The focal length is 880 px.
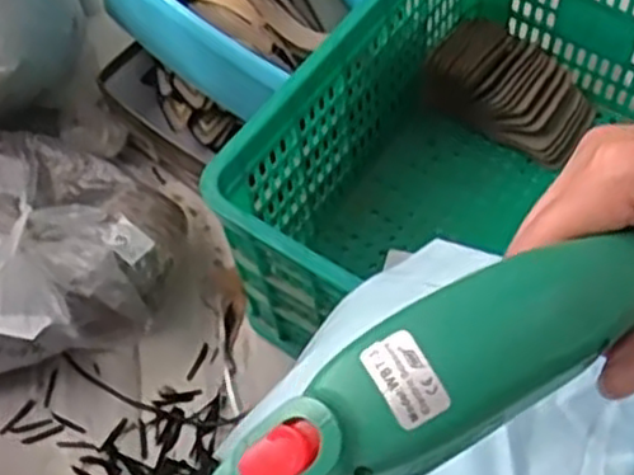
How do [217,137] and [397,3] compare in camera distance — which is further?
[217,137]

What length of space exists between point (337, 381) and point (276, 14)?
2.602 ft

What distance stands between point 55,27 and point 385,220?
0.47 metres

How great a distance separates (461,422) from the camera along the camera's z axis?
241 millimetres

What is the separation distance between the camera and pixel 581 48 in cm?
111.6

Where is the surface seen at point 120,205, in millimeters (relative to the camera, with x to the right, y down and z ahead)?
(-221, -37, 1010)

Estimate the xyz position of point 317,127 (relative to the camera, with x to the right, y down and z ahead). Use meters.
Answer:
(0.001, -0.119, 0.953)

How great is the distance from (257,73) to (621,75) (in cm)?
48.0

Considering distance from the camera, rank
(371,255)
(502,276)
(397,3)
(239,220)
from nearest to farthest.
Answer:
(502,276) < (239,220) < (397,3) < (371,255)

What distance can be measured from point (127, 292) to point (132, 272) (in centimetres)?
2.3

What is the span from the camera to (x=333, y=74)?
931 mm

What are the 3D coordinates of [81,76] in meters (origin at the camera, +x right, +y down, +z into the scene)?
(-0.307, -0.211, 1.168)

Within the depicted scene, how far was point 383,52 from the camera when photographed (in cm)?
100.6

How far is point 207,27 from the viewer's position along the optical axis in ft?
3.12

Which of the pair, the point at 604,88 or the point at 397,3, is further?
the point at 604,88

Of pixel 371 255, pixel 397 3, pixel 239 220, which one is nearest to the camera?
pixel 239 220

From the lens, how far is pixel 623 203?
0.27 m

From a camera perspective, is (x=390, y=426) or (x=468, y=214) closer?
(x=390, y=426)

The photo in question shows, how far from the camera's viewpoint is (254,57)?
3.107ft

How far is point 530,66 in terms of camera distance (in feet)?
3.75

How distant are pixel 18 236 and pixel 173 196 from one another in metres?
0.25

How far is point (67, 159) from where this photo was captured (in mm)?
1059

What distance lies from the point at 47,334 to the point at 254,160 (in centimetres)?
30.1
